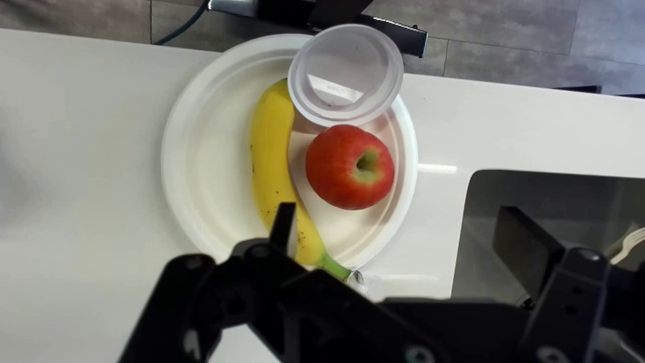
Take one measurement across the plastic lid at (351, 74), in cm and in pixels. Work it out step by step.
True span: about 9.0 cm
Edge pixels: (288, 78), (403, 72)
Span in the image = sqrt((403 - 288)^2 + (78 - 72)^2) = 115 px
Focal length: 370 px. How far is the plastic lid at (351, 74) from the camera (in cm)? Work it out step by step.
Depth = focal length * true span / span in the image = 370 * 9.0 / 115 = 29.0 cm
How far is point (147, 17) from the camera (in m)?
1.038
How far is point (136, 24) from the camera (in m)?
1.036
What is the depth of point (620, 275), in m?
0.113
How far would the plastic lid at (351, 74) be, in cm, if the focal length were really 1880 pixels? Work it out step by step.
Depth = focal length * true span / span in the image = 1880 * 9.0 / 115 = 147.1 cm
